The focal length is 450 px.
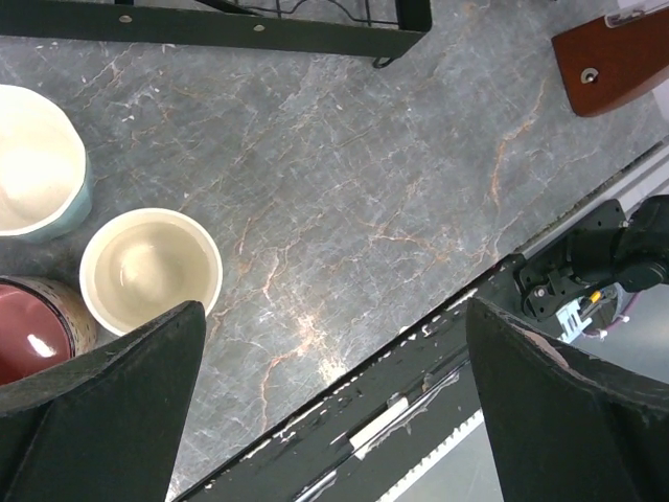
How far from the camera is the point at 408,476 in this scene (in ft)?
1.45

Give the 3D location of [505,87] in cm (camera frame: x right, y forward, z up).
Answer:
(19.9, 52.3, 19.0)

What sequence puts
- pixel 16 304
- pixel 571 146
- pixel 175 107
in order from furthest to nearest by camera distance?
pixel 571 146
pixel 175 107
pixel 16 304

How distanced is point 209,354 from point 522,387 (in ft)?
1.05

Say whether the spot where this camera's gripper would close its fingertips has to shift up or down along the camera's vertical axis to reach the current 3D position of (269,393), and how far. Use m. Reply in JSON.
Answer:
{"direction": "down", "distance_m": 0.107}

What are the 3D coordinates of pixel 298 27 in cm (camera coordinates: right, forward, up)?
(-2.8, 35.5, 17.6)

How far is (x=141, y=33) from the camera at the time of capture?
1.115 ft

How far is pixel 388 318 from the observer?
1.470 feet

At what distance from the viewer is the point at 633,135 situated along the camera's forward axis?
1.999 feet

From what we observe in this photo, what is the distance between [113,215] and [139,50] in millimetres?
139

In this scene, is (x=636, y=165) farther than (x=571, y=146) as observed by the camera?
Yes

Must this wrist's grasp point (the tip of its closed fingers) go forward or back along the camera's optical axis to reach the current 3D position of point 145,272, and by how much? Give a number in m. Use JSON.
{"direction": "forward", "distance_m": 0.212}

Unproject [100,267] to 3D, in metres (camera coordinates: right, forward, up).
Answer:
(-0.140, 0.270, -0.010)

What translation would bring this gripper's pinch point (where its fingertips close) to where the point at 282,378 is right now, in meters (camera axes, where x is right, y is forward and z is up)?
(-0.046, 0.255, -0.095)

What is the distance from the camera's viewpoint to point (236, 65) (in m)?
0.40

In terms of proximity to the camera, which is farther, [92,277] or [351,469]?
[351,469]

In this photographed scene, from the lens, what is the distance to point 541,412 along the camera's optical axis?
3.65 inches

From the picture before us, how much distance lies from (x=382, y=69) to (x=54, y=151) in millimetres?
306

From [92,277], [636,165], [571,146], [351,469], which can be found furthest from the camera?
[636,165]

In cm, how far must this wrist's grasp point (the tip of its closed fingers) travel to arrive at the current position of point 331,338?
28.2

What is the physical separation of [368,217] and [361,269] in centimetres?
5.2

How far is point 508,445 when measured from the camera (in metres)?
0.11

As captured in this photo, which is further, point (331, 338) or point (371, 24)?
point (371, 24)

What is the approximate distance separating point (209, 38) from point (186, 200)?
130mm

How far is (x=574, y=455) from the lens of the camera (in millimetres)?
80

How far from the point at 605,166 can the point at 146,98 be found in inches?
21.71

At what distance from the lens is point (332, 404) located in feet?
1.38
